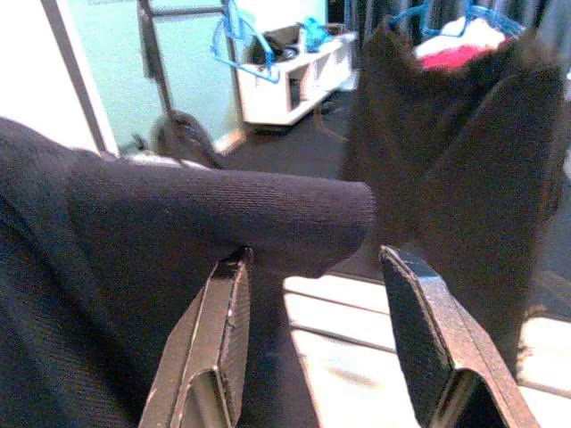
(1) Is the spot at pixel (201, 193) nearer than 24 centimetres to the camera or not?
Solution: Yep
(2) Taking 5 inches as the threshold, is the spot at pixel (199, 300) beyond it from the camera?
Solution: Nope
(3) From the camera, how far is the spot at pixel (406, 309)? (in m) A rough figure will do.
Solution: About 0.09 metres
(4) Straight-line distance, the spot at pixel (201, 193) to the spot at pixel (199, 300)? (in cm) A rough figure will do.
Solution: About 3 centimetres
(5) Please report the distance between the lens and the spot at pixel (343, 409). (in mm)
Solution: About 843 millimetres
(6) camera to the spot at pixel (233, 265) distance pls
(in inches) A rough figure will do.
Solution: About 4 inches
